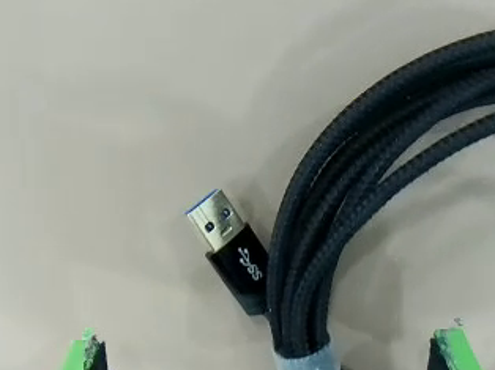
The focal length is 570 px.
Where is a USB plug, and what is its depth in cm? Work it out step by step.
Position in the image: (237, 255)
Endpoints: (200, 200), (266, 298)
Size in pixels = √((266 - 200)² + (298 - 200)²) = 118 px
Actual size ≈ 3.1 cm
Depth = focal length · actual size / size in pixels = 570 · 3.1 / 118 = 15.0 cm
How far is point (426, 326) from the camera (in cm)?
15.9
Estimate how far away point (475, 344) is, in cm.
16.0
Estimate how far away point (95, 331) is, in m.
0.17
